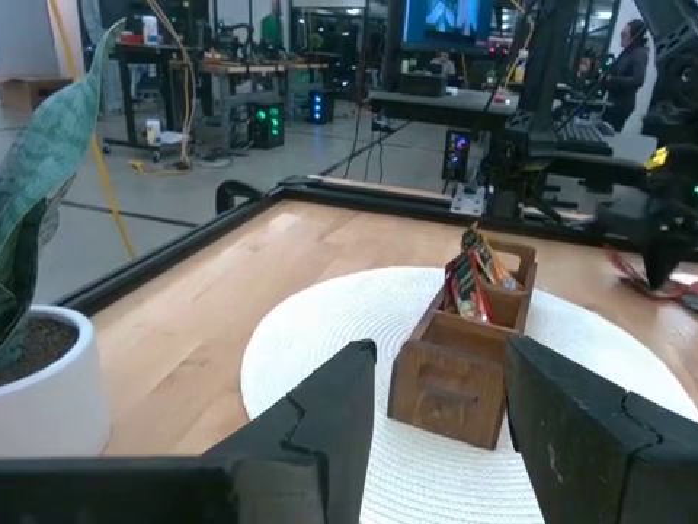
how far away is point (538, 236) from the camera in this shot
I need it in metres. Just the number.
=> 0.71
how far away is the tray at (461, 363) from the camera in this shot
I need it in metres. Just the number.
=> 0.30
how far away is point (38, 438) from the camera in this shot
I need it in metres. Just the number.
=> 0.27
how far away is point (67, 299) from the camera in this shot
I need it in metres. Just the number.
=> 0.46
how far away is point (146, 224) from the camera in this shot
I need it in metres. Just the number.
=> 2.64
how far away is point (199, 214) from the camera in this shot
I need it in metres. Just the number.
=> 2.79
